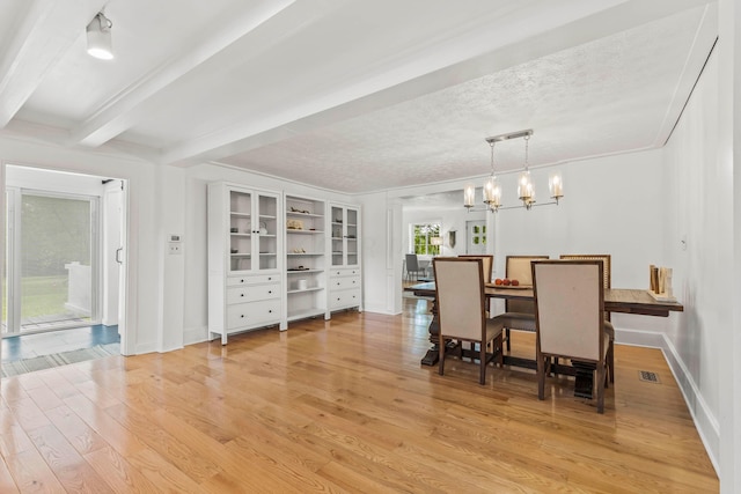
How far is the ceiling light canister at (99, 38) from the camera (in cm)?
167.2
